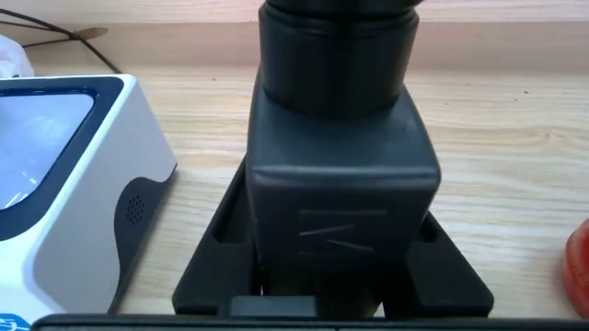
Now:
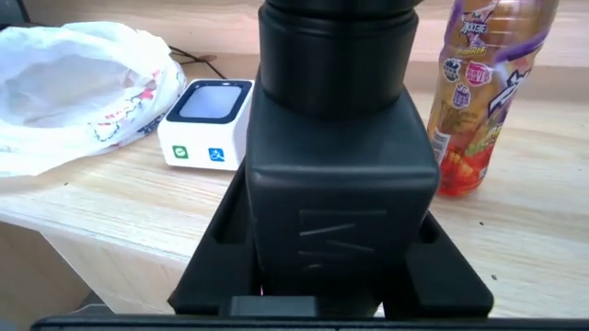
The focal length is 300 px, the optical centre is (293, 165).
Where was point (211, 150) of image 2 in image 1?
out of view
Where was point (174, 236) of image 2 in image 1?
out of view
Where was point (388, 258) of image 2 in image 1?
on the gripper
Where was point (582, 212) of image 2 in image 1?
out of view
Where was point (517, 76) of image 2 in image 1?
out of view
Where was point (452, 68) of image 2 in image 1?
out of view
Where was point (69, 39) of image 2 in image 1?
out of view
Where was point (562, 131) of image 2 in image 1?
out of view
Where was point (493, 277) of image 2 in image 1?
out of view
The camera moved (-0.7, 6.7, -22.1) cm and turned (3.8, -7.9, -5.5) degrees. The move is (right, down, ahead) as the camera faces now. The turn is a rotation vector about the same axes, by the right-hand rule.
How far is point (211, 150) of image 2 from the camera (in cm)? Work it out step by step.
Match in image 1: out of view, so can't triangulate
Depth ≈ 33.8 cm
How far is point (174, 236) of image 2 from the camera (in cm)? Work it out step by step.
Match in image 1: out of view, so can't triangulate
Depth ≈ 29.0 cm
